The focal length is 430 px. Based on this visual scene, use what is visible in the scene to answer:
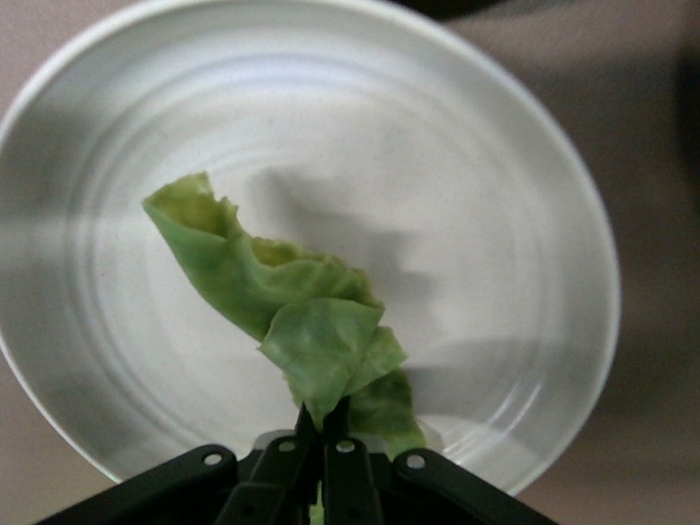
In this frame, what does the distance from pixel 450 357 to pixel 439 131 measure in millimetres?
79

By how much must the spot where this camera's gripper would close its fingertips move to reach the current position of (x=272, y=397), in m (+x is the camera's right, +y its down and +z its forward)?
(-0.022, -0.011, 0.004)

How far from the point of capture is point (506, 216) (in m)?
0.13

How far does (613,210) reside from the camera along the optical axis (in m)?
0.13

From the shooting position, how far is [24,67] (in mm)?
130

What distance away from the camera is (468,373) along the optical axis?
0.508 feet

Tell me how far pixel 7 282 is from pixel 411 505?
138 mm

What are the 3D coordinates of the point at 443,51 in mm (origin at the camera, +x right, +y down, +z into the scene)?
(22, -52, 101)

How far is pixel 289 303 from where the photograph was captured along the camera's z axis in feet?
0.42

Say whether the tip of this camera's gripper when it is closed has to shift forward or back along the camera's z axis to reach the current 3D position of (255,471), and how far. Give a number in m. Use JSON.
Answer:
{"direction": "back", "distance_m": 0.056}

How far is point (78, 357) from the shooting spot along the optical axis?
0.507 ft

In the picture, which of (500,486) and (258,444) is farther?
(500,486)

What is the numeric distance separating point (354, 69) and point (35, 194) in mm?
100

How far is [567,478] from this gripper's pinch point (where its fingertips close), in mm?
106

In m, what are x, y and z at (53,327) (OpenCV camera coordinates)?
(-0.104, 0.021, 0.146)

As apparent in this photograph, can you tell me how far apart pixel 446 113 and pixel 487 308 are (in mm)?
66

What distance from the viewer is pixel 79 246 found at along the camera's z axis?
0.462 feet

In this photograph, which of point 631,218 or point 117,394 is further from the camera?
point 117,394

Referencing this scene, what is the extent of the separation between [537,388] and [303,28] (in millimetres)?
135

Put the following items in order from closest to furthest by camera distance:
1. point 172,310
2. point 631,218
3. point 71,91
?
point 71,91
point 631,218
point 172,310

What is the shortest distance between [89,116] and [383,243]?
0.09 m

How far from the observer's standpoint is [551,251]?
0.13 m

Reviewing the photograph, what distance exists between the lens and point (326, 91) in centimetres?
11.8

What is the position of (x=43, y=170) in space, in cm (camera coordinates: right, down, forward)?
(-8.9, -2.8, 12.1)

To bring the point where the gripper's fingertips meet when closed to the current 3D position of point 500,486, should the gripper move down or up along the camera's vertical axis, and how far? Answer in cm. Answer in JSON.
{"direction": "down", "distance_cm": 2.1}

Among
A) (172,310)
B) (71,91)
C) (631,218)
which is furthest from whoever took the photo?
(172,310)

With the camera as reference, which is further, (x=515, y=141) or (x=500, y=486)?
(x=500, y=486)
